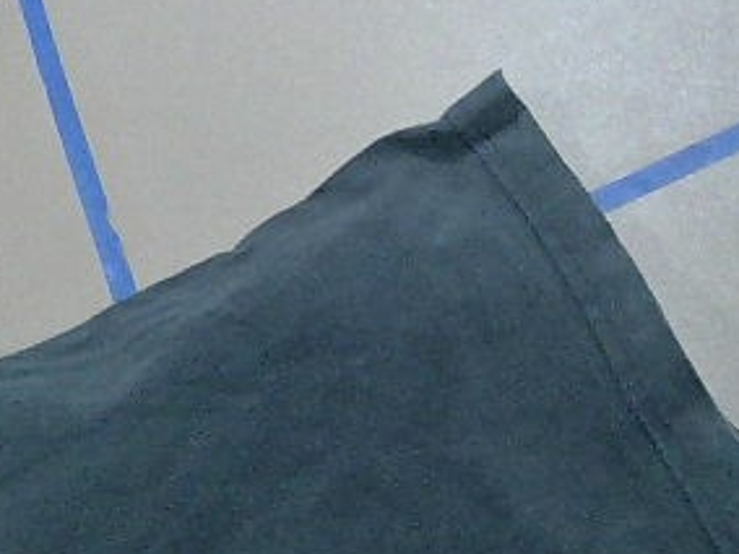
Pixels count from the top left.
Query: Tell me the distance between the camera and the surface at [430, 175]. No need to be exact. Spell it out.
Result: forty-three centimetres
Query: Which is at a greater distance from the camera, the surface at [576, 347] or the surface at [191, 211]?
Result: the surface at [191, 211]
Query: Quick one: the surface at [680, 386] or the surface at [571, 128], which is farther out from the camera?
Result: the surface at [571, 128]
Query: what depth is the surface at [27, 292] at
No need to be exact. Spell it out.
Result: forty-six centimetres
